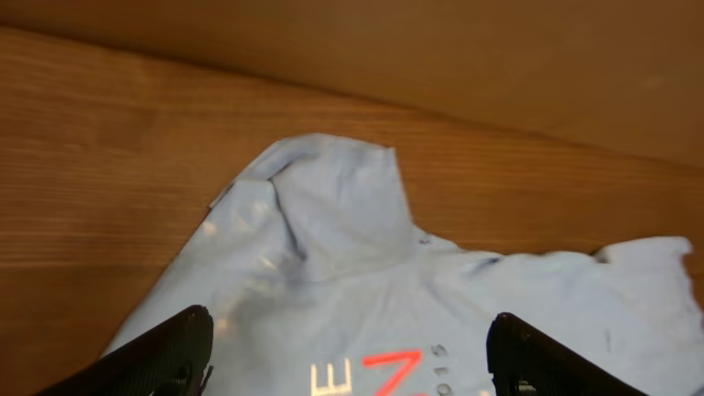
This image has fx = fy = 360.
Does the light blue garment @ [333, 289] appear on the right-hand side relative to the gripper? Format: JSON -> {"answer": false}
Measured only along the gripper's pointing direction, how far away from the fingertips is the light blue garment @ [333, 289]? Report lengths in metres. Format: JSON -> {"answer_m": 0.160}
